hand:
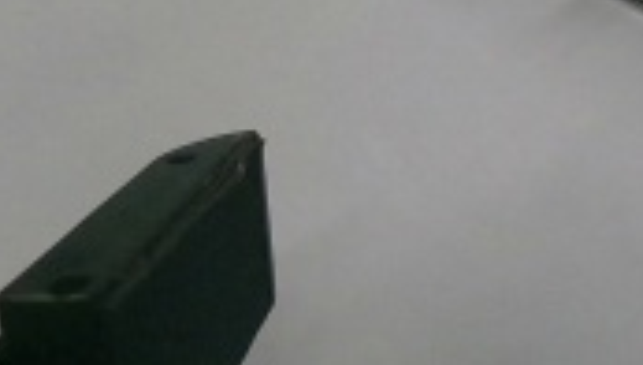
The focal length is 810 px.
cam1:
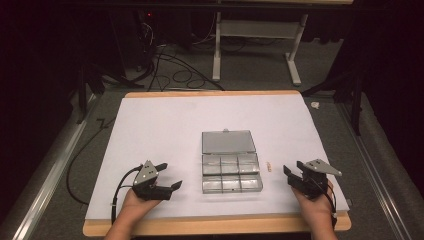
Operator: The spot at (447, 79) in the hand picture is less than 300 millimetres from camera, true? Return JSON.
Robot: {"result": true}
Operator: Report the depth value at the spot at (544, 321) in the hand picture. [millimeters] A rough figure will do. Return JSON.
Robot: {"result_mm": 128}
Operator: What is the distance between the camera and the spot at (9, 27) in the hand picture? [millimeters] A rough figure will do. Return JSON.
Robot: {"result_mm": 198}
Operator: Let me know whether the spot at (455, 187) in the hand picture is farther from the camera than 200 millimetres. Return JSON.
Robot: {"result": false}
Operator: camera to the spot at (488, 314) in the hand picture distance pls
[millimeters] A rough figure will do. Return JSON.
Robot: {"result_mm": 131}
